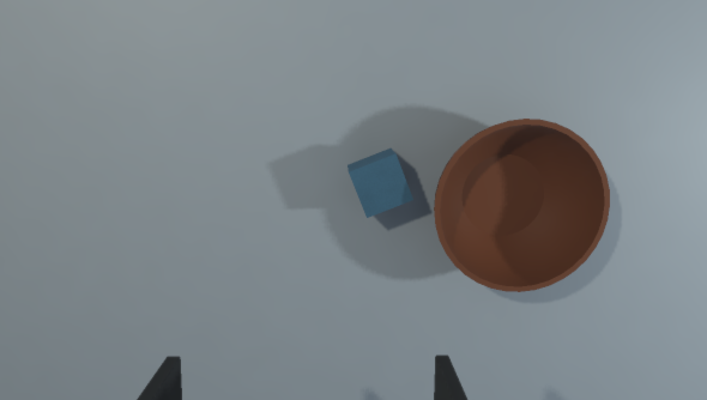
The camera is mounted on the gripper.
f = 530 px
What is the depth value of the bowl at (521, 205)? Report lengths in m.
0.31 m
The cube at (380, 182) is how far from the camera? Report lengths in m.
0.28 m
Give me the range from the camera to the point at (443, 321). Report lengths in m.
0.33 m
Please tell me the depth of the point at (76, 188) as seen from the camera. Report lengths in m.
0.31 m
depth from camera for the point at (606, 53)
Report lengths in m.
0.30 m
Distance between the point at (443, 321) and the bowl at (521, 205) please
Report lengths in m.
0.09 m
